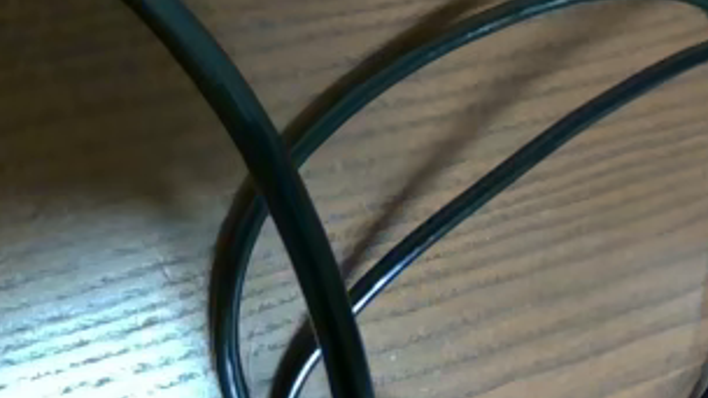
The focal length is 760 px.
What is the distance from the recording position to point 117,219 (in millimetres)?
128

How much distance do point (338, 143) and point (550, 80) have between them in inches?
1.97

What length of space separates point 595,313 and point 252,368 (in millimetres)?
84

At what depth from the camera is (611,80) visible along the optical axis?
0.548ft

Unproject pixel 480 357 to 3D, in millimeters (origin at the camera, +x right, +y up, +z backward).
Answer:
(28, -35, -167)

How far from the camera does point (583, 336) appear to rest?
0.586 feet

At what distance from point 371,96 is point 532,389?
3.20 inches

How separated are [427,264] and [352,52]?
46mm

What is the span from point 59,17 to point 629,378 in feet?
0.504

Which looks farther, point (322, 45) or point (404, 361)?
point (404, 361)

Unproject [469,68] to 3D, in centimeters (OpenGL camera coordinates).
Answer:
(2.3, 2.6, -15.1)

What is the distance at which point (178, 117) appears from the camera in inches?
5.06

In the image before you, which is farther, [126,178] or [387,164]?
[387,164]

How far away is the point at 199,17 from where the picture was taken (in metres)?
0.127

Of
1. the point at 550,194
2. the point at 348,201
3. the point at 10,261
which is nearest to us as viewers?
the point at 10,261

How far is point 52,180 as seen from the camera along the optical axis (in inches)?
4.81

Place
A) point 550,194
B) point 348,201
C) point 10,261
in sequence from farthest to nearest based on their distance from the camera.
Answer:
point 550,194
point 348,201
point 10,261

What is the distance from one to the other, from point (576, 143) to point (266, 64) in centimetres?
7.3

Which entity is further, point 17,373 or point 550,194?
point 550,194

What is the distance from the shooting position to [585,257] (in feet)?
0.571

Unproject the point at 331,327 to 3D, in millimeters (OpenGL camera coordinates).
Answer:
(-3, -16, -92)

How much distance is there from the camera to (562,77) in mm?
161

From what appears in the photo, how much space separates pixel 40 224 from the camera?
0.123m
